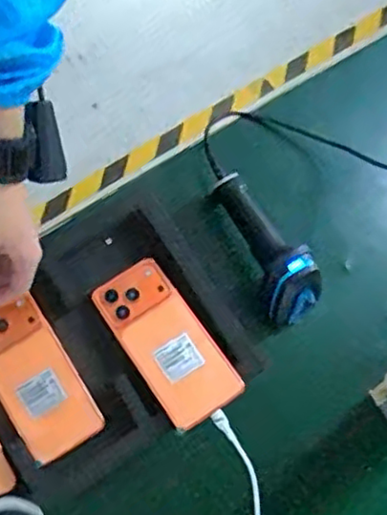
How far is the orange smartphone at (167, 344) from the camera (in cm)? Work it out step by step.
Opposite edges: (121, 272), (215, 412)
Real span parallel to the image plane ≈ 16.4 cm
Apparent span = √((215 − 121)² + (412 − 272)²) = 169 px
Focal length ≈ 640 px
Distance from the camera = focal length × real span ÷ apparent span = 640 × 16.4 ÷ 169 = 62.1 cm
